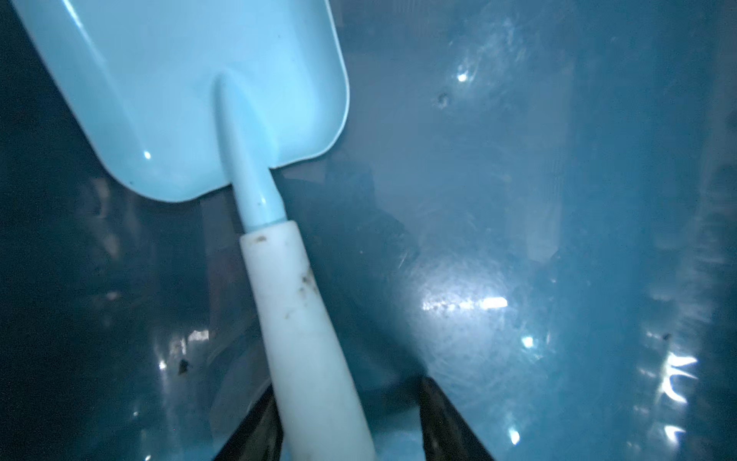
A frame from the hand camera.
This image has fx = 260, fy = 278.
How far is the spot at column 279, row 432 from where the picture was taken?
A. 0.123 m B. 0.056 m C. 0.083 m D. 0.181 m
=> C.
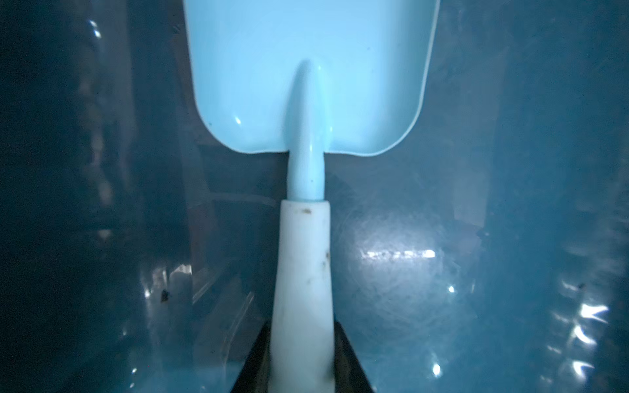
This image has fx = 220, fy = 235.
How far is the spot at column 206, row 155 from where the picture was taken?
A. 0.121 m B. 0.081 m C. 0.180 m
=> B.
